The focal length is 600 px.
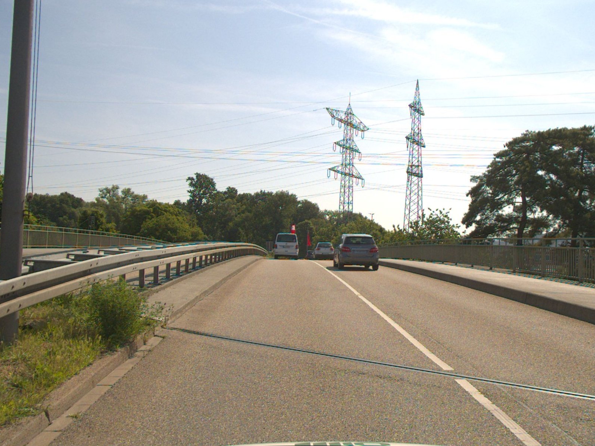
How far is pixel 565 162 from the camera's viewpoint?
33.0 m

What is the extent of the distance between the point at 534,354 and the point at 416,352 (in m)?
1.43

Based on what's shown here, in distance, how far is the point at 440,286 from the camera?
16.8 metres

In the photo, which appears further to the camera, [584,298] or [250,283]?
[250,283]

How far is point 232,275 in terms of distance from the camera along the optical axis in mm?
18777

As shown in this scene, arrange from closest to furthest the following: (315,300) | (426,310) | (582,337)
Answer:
(582,337) → (426,310) → (315,300)

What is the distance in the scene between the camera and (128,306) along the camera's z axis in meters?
6.56

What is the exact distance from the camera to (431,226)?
2765 inches

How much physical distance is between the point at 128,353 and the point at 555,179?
32928mm

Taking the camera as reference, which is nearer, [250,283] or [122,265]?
[122,265]

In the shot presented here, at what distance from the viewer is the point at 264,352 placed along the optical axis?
7.05 metres

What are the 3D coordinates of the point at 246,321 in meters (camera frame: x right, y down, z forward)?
(-0.79, 1.45, 9.34)

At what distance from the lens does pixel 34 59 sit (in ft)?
19.3

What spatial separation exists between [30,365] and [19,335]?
0.92 meters

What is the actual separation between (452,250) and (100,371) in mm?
26423

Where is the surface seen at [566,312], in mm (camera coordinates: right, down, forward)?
(5017, 1591, 11118)

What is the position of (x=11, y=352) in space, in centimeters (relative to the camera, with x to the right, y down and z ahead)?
(-255, 110, 543)

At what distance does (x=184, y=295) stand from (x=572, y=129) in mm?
30113

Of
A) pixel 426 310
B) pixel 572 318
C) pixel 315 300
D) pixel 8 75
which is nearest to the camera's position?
pixel 8 75

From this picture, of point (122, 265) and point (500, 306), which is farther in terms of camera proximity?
point (500, 306)

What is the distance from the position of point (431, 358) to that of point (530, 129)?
107 ft

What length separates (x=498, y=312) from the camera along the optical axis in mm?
11085

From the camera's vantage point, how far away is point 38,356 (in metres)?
5.42
